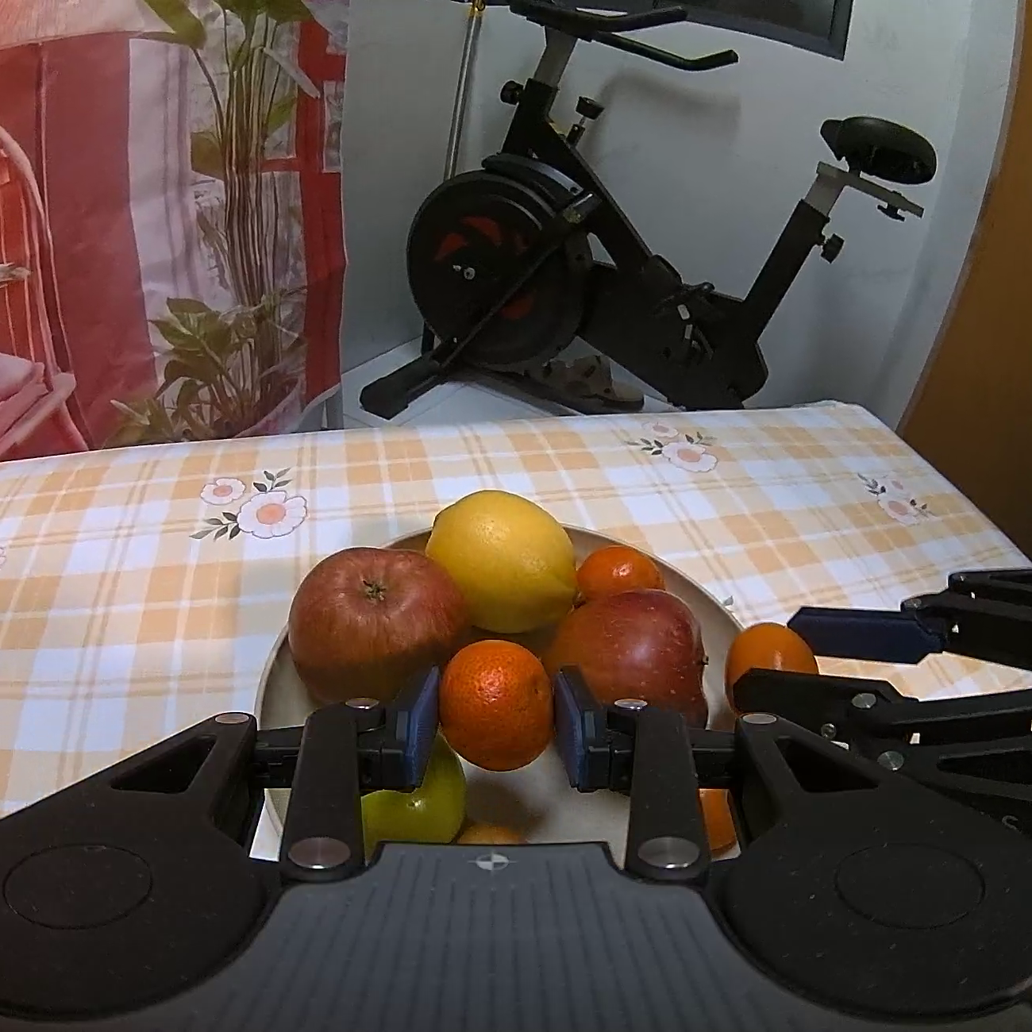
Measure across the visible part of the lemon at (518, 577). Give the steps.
Physical size ~ 6.0 cm
Edges: (465, 497), (549, 623)
Size in pixels = sqrt((549 - 465)**2 + (623 - 497)**2) = 151 px
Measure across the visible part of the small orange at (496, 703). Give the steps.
Physical size ~ 3.5 cm
Edges: (496, 640), (496, 771)
Size in pixels = 771 - 640 = 131 px
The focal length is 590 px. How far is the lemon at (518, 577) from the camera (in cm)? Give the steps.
Distance from the camera = focal length * physical size / size in pixels = 590 * 6.0 / 151 = 23.4 cm
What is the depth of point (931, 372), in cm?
59.6
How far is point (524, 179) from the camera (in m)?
1.039
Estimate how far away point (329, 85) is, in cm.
63.7
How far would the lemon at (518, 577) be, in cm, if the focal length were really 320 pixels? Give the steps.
Distance from the camera = focal length * physical size / size in pixels = 320 * 6.0 / 151 = 12.7 cm
